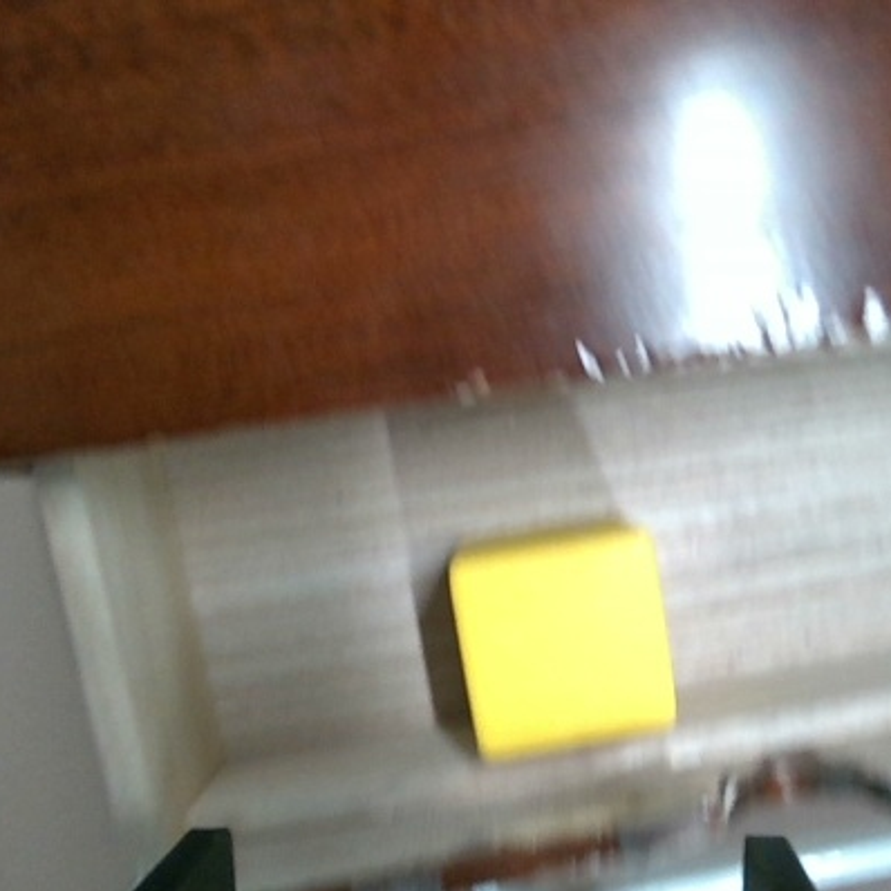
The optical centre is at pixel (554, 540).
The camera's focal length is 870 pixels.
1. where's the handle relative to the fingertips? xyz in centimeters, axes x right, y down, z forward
(10.6, 3.2, 8.4)
